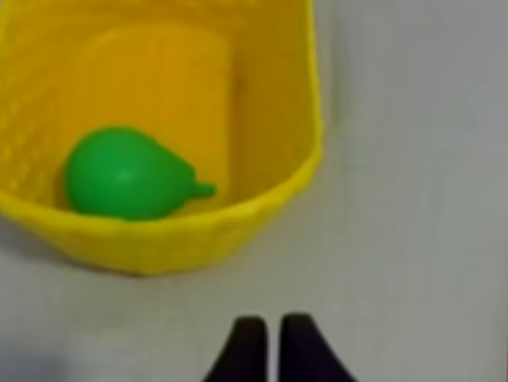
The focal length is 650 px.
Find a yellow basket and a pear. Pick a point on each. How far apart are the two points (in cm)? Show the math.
Yellow basket: pixel (156, 244), depth ~ 33.2 cm
Pear: pixel (131, 178), depth ~ 39.4 cm
Offset in the image plane ~ 4.7 cm
Depth offset = 39.4 - 33.2 = 6.2 cm
Total distance = sqrt(offset in the image plane**2 + depth offset**2) = sqrt(4.7**2 + 6.2**2) = 7.8 cm
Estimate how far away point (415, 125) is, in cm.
48.7
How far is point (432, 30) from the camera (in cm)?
52.5
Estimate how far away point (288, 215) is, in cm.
45.2
